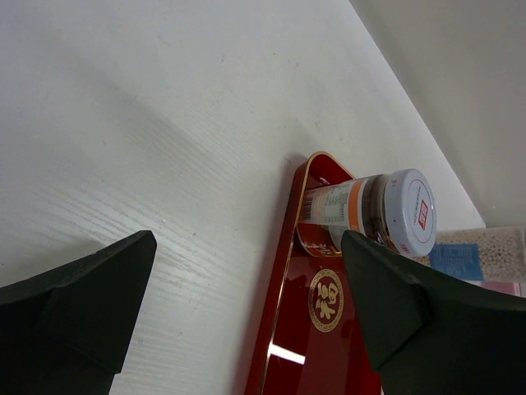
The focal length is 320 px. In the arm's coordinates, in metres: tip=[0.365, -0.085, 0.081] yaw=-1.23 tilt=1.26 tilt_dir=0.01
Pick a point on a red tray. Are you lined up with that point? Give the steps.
Red tray: at (309, 353)
Going straight down, the gripper lands at: (171, 247)
Offset right in the picture ≈ 0.135 m
Offset up in the picture ≈ -0.081 m
Picture right, in the arm's axes = (cos(yaw), sin(yaw)) = (cos(-1.23), sin(-1.23)) = (0.334, -0.942)
Picture up, in the arm's axes = (-sin(yaw), cos(yaw)) = (0.942, 0.334)
Move = offset right × picture right + offset up × picture up = 0.135 × (0.334, -0.942) + (-0.081) × (0.942, 0.334) = (-0.031, -0.154) m
Goal = tip + move = (0.365, -0.085) + (-0.031, -0.154) = (0.334, -0.239) m
Length of the move = √((-0.031)² + (-0.154)²) = 0.157 m
Lined up (within 0.02 m)? 0.157 ≥ 0.02, so no
